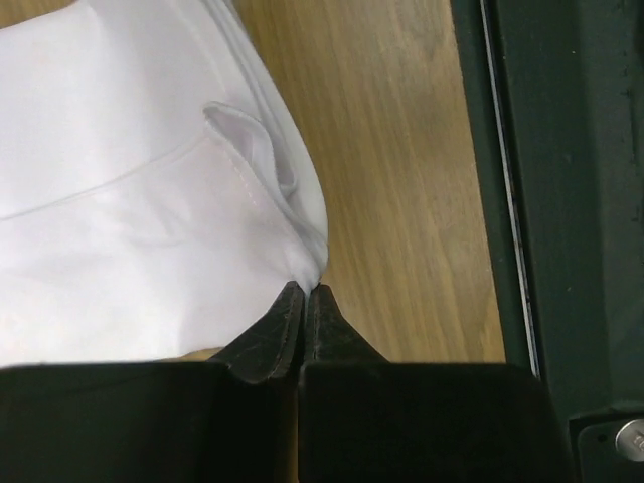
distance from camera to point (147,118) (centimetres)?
20.9 cm.
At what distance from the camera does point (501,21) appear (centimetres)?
20.5 cm.
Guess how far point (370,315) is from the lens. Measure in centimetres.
23.7 cm.
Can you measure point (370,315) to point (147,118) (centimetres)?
16.7 cm.
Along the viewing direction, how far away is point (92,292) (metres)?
0.230 m.
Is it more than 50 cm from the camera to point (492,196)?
Nope.
